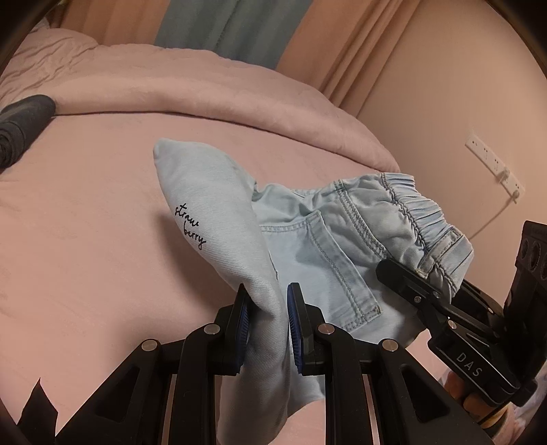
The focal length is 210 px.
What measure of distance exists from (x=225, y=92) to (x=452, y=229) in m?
0.457

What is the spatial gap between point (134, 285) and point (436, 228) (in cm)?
25.1

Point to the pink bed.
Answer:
[85,223]

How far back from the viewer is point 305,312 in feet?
0.286

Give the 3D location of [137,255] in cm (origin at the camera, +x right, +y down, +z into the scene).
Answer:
(-11.4, 1.8, 15.2)

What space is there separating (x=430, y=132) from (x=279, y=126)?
968 millimetres

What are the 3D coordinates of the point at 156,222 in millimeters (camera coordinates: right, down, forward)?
(-112, -11, 183)

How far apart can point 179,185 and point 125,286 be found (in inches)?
3.49

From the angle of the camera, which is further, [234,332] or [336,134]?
[336,134]

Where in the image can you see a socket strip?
[492, 164]

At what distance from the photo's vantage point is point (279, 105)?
17.01 inches

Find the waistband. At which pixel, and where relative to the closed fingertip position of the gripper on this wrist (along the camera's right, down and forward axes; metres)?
[421,212], offset (0.133, -0.053, 0.026)

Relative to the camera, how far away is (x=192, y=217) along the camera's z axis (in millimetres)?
119

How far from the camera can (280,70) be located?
93.6cm

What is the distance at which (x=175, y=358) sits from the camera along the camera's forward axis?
0.061 m

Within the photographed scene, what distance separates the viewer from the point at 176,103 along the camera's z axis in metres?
0.338

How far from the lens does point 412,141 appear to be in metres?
0.931

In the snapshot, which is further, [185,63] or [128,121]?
[185,63]

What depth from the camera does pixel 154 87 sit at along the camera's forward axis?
29.5 centimetres

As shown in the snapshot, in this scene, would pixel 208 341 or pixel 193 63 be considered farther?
pixel 193 63
